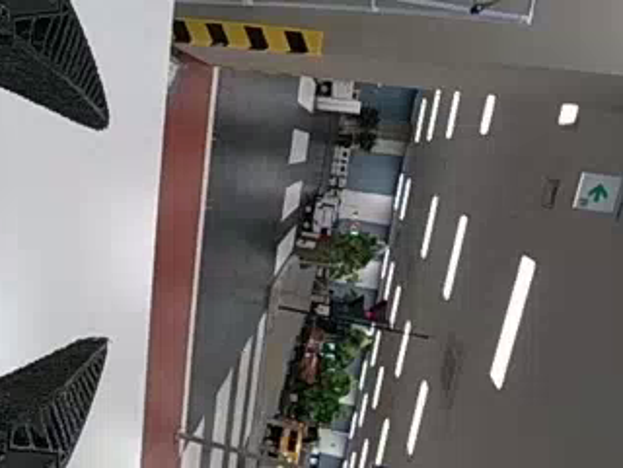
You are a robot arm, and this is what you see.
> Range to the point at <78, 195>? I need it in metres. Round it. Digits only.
0.4
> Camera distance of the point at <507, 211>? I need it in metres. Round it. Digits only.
4.7
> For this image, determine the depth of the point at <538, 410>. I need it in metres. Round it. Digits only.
3.3
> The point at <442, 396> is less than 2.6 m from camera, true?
No.
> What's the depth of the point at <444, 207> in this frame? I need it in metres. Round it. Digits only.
7.7
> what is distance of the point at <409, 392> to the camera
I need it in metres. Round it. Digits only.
7.6
